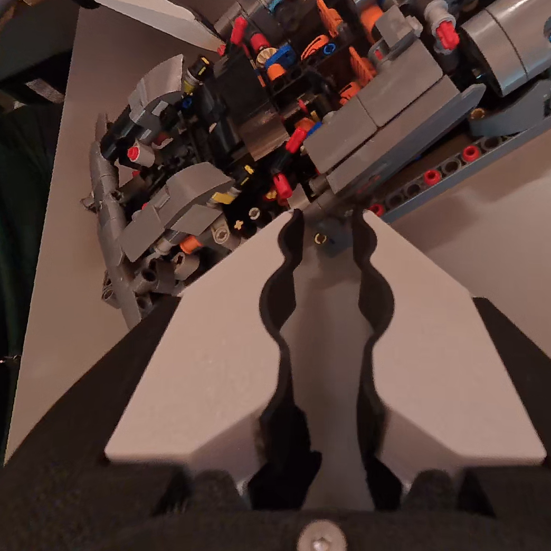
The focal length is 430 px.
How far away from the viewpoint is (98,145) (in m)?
0.209

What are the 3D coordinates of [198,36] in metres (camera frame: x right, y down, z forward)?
(-0.035, -0.114, 0.200)

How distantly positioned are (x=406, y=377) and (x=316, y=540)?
31mm

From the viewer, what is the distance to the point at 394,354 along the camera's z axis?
78 millimetres

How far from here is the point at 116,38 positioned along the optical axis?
29.9 cm

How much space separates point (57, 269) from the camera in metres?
0.264

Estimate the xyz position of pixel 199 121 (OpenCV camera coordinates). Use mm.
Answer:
(-30, -64, 177)

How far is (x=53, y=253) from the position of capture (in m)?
0.270

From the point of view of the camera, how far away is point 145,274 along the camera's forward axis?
183mm

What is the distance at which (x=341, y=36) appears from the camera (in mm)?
145

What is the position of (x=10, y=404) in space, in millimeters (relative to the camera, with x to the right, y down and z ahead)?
(-171, 84, 311)

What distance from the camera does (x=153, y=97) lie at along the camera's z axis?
0.178 meters

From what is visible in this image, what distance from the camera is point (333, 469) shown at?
0.154 meters
